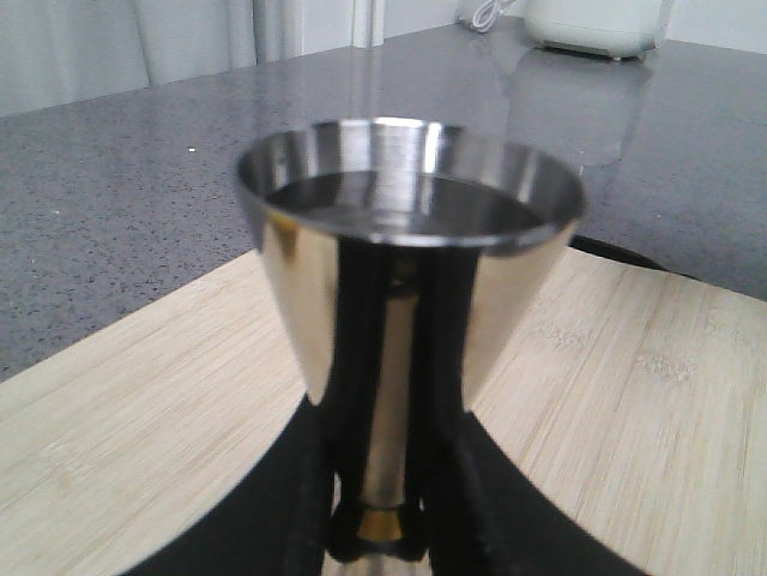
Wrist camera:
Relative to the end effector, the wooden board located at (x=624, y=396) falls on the right.
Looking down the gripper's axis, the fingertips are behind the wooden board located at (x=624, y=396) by 95 mm.
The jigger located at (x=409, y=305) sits 63 mm from the camera.
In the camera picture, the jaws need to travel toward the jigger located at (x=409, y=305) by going up.
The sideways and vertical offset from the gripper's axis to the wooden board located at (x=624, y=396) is 93 mm right and 54 mm down.
